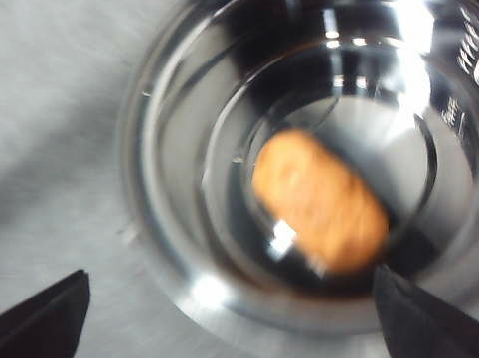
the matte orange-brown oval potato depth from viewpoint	10.3 in.
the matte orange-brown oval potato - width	1.9 in.
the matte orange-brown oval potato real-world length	3.7 in.
